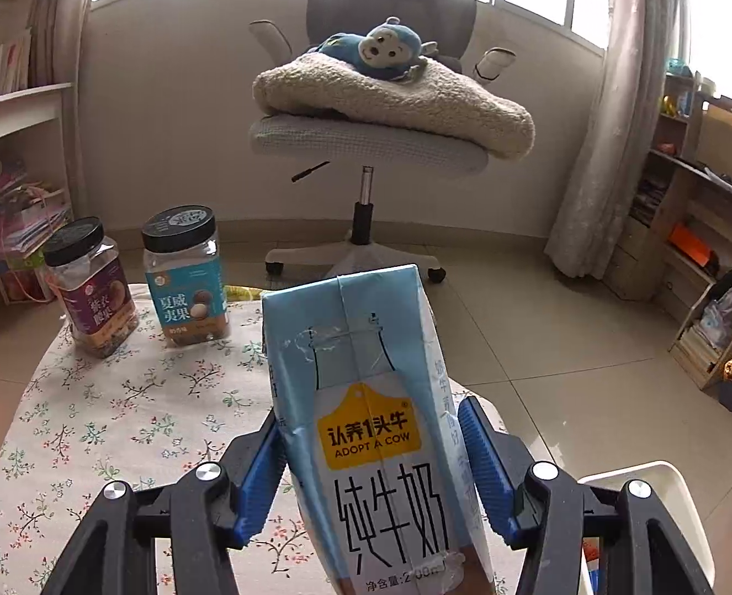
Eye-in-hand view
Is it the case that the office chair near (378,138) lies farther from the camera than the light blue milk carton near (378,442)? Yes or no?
yes
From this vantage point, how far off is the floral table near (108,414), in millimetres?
292 millimetres
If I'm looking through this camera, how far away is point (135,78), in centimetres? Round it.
82 centimetres
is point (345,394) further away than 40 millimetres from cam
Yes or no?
yes
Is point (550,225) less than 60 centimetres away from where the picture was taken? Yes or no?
no
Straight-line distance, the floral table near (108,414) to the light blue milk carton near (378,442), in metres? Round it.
0.37 metres
